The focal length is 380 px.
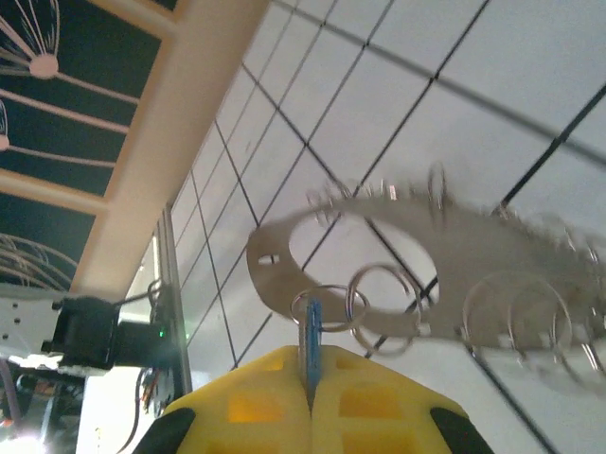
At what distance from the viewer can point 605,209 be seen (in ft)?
0.497

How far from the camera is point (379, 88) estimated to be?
0.291 metres

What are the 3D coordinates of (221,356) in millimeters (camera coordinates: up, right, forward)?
(-132, -86, 393)

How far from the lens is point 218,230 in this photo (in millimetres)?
490

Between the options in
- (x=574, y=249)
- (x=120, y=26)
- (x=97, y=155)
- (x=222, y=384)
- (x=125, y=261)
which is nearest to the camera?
(x=222, y=384)

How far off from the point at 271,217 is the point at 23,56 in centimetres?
47.1

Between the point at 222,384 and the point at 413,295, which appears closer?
the point at 222,384

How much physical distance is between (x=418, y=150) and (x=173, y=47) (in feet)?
1.673

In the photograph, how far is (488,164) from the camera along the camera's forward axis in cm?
20.0

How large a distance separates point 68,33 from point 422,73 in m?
0.541

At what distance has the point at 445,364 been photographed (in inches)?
7.50

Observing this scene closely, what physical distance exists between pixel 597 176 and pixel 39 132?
0.723 m

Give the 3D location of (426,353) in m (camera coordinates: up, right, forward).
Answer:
(-0.066, 0.067, 0.201)

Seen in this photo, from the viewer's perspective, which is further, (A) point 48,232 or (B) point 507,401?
(A) point 48,232

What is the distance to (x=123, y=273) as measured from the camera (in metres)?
0.818

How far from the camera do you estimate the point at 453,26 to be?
9.62 inches

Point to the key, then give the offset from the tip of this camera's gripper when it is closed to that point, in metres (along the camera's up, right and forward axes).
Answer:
(311, 333), offset (0.012, 0.000, -0.012)

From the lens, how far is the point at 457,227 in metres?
0.196
